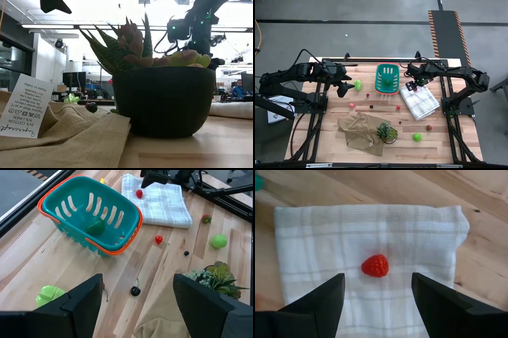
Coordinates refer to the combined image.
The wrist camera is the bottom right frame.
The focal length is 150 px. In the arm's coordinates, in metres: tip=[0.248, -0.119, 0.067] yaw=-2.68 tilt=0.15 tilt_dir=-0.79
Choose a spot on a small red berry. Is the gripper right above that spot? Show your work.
Small red berry: pixel (375, 266)
Where the gripper would land: (378, 261)
Error right in the picture: about -0.003 m
Error up in the picture: about -0.005 m
Picture right, in the arm's axes = (cos(yaw), sin(yaw)) = (cos(-2.68), sin(-2.68)) = (-0.895, -0.445)
Picture up, in the arm's axes = (-sin(yaw), cos(yaw)) = (0.445, -0.895)
Move = error right * picture right + error up * picture up = -0.003 * (-0.895, -0.445) + (-0.005) * (0.445, -0.895) = (0.000, 0.006) m
New position = tip + move = (0.248, -0.119) + (0.000, 0.006) = (0.248, -0.113) m
Distance to move = sqrt(0.000^2 + 0.006^2) = 0.006 m
Lined up (within 0.02 m)? 0.006 < 0.02, so yes
